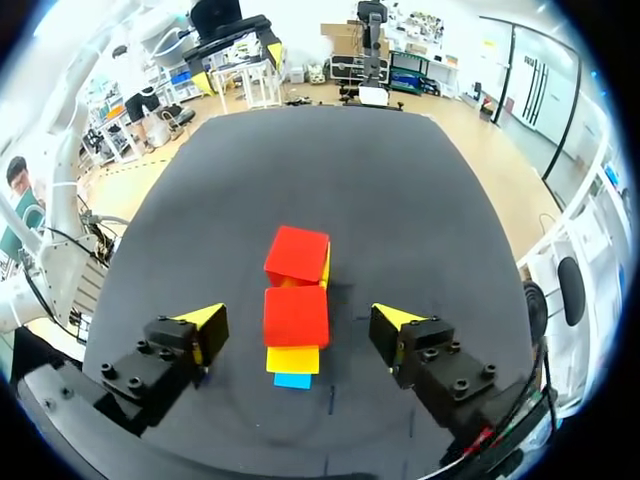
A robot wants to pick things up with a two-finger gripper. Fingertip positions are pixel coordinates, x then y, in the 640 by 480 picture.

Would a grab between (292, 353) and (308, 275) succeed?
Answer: No

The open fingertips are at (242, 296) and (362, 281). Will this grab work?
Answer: Yes

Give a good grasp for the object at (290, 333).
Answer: [[257, 296], [341, 298]]

